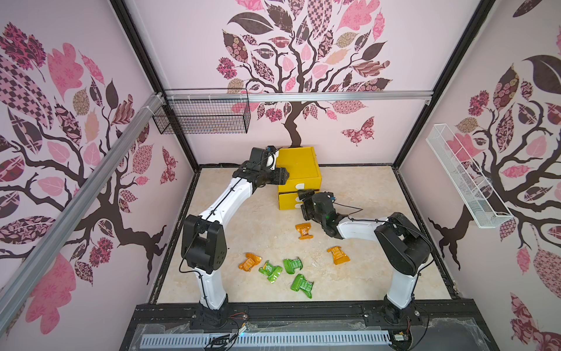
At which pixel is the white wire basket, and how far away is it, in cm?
(476, 194), 76.2 cm
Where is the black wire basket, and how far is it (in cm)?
(181, 111), 107.0 cm
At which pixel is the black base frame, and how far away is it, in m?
(441, 326), 0.732 m
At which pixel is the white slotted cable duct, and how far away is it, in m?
(378, 337), 0.716 m
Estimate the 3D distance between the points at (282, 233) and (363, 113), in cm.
69.8
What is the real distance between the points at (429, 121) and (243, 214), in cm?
99.9
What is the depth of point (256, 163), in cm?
69.8
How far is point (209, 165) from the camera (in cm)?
126.5
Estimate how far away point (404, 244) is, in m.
0.502
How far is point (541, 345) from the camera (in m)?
0.578
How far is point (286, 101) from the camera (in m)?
1.004
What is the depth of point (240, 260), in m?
0.885
